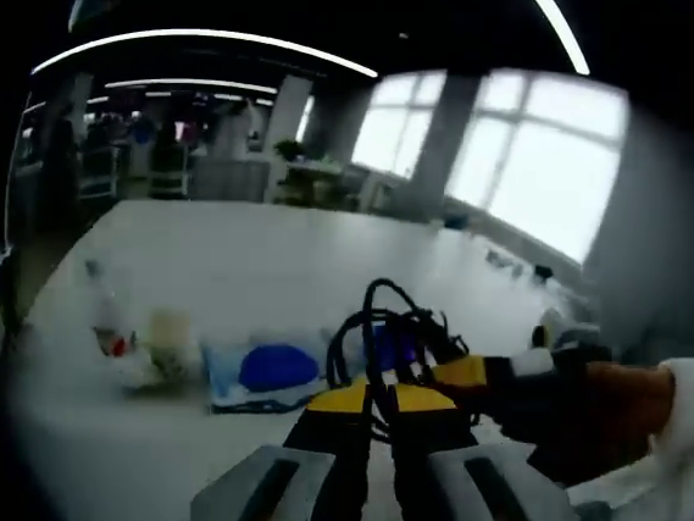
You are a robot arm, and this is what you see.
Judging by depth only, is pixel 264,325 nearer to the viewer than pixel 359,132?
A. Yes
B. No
A.

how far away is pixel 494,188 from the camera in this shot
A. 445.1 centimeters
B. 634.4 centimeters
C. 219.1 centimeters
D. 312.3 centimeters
C.

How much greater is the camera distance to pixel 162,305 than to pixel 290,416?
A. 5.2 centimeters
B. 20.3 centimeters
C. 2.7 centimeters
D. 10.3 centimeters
D.

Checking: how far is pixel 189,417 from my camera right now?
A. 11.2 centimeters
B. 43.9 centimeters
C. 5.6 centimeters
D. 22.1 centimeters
D.

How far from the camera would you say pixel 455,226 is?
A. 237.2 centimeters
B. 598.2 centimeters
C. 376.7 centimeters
A.

